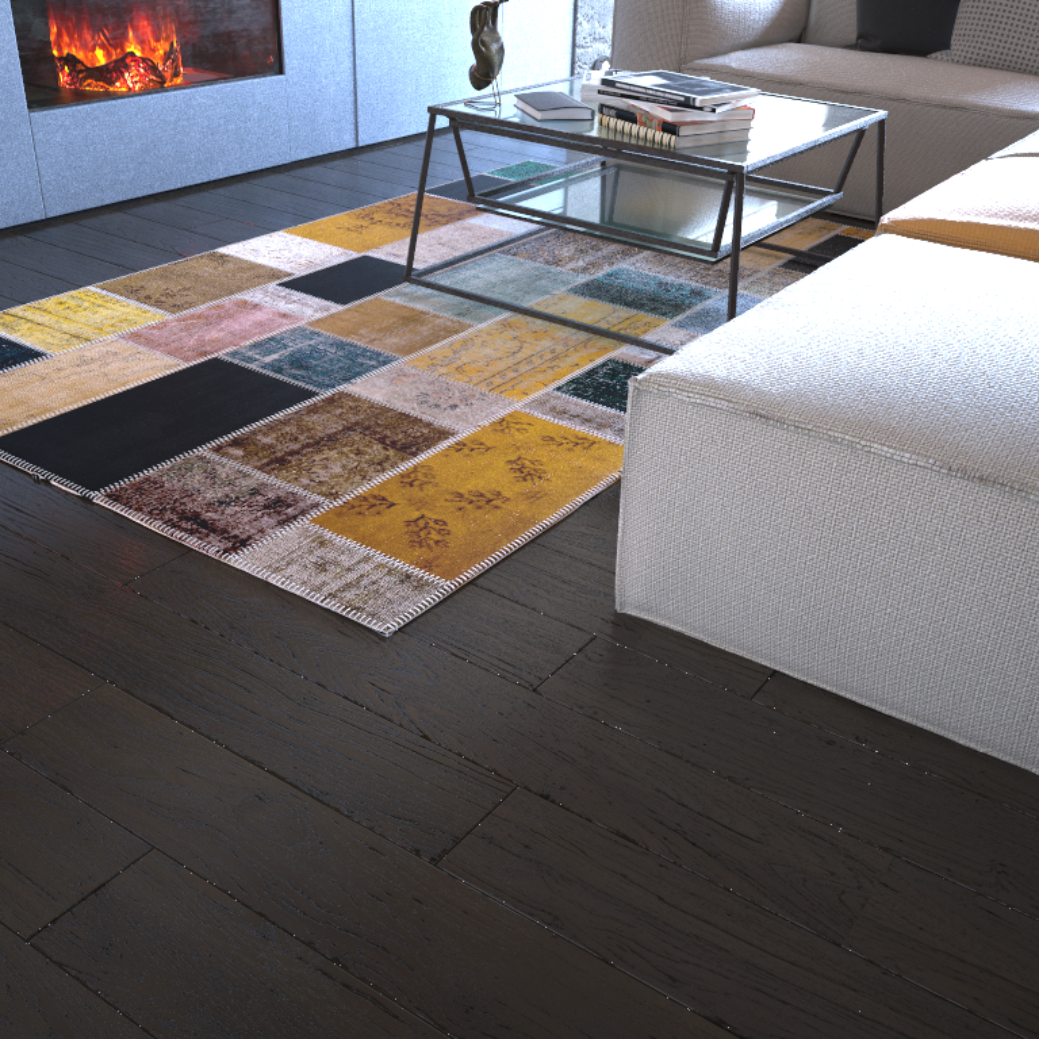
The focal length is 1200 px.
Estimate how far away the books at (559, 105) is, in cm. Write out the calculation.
Endpoints: (516, 107), (591, 107)
Actual size: about 16.1 cm
Apparent size = 591 - 516 = 75 px
Depth = focal length * actual size / apparent size = 1200 * 16.1 / 75 = 257.6 cm
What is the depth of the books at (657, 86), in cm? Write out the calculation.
Endpoints: (590, 78), (705, 96)
Actual size: about 27.4 cm
Apparent size = sqrt((705 - 590)^2 + (96 - 78)^2) = 116 px
Depth = focal length * actual size / apparent size = 1200 * 27.4 / 116 = 283.4 cm
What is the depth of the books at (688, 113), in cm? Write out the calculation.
Endpoints: (607, 103), (754, 111)
Actual size: about 30.4 cm
Apparent size = sqrt((754 - 607)^2 + (111 - 103)^2) = 147 px
Depth = focal length * actual size / apparent size = 1200 * 30.4 / 147 = 248.2 cm
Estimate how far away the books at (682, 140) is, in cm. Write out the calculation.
Endpoints: (598, 123), (748, 137)
Actual size: about 31.1 cm
Apparent size = sqrt((748 - 598)^2 + (137 - 123)^2) = 151 px
Depth = focal length * actual size / apparent size = 1200 * 31.1 / 151 = 247.2 cm
